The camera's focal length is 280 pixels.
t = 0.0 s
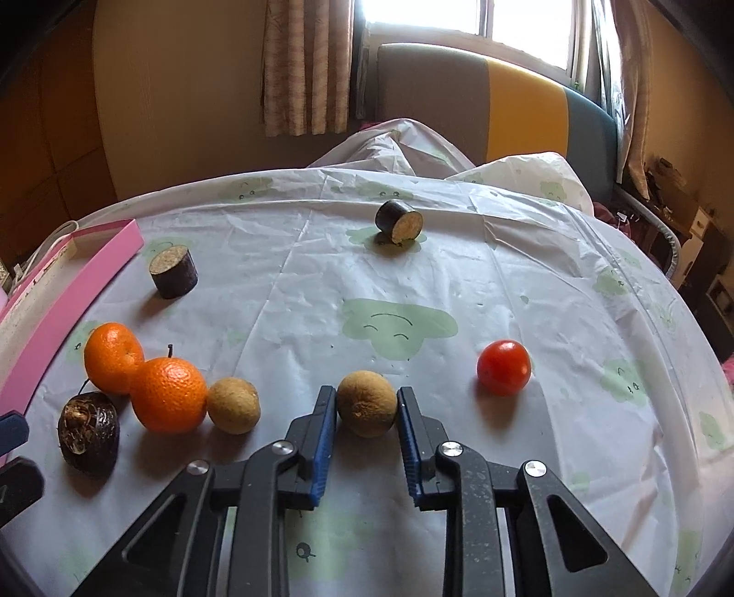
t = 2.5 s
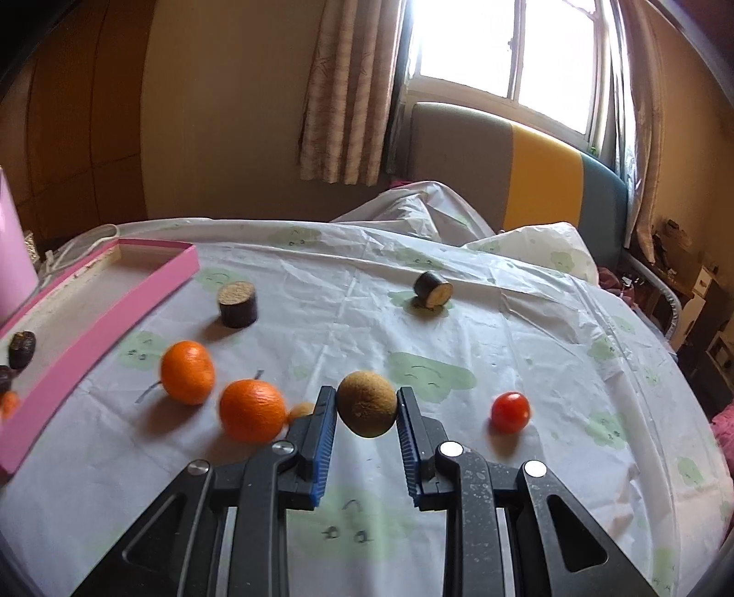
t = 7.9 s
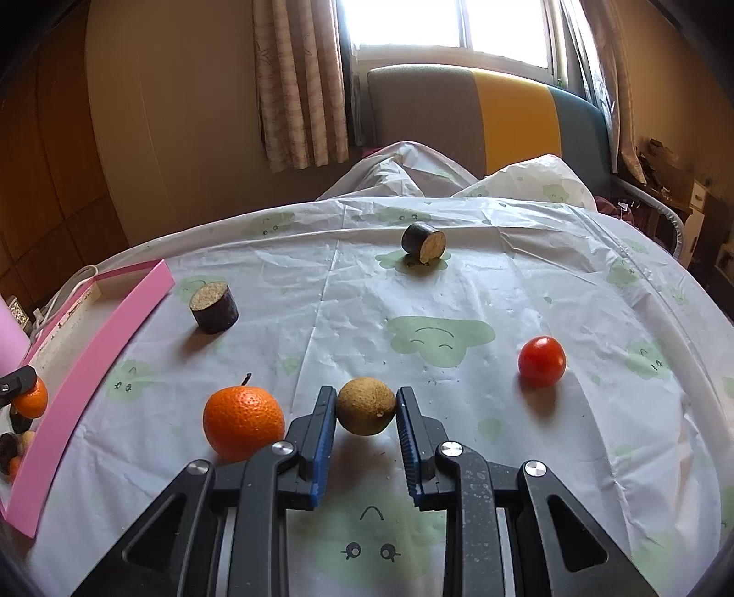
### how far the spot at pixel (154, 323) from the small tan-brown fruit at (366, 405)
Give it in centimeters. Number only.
22.5

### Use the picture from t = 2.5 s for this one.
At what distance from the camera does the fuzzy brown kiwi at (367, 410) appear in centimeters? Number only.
10.7

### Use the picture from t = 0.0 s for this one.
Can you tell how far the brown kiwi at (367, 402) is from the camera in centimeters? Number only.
10.7

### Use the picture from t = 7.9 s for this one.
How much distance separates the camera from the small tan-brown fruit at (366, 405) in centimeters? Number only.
10.8

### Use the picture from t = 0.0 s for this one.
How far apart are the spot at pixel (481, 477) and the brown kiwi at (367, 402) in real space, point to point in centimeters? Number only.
5.4

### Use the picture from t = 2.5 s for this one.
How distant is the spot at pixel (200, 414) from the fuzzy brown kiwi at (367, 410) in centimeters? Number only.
11.7

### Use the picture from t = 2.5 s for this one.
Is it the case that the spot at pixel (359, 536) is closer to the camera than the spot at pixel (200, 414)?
Yep

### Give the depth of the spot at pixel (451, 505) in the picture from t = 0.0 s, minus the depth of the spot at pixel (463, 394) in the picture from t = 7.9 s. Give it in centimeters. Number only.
-7.4

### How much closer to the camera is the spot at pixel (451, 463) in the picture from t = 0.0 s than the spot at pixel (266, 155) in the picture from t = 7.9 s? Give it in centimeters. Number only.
82.9

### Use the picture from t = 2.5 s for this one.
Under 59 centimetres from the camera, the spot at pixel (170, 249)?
Yep

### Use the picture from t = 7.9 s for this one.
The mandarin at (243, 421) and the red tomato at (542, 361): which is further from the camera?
red tomato

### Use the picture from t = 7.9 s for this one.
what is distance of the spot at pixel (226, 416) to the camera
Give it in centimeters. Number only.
10.3

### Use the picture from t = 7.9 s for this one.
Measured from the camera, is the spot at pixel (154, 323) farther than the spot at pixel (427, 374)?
Yep

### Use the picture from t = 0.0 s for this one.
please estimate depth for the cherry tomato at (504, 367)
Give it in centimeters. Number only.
12.2

